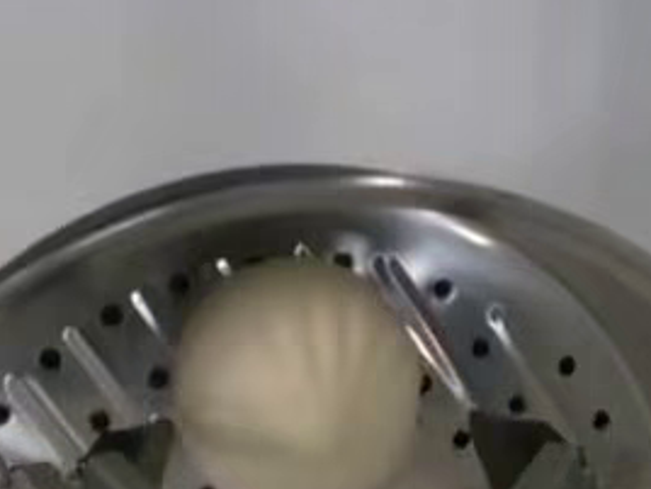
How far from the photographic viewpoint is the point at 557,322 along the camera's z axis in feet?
0.903

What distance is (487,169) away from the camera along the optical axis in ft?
1.400

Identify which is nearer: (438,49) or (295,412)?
(295,412)

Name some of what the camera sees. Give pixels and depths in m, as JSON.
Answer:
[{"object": "bun", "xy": [295, 385], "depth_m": 0.215}]

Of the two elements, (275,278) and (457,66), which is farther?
(457,66)

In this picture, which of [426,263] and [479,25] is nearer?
[426,263]

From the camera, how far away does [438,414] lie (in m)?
0.270

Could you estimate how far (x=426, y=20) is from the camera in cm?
41.1

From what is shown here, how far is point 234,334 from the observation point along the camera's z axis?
221 millimetres

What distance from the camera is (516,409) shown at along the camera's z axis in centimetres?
27.9

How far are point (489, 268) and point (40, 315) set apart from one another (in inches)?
5.67

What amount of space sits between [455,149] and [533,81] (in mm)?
56

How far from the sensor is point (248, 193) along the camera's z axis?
190 mm

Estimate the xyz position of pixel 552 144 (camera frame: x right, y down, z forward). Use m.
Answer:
(0.121, -0.053, 0.434)

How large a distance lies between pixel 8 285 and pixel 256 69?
24.0 centimetres

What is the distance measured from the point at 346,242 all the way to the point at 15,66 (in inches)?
8.08

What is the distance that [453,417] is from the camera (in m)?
0.271

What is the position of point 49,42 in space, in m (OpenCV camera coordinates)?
(-0.129, -0.094, 0.372)
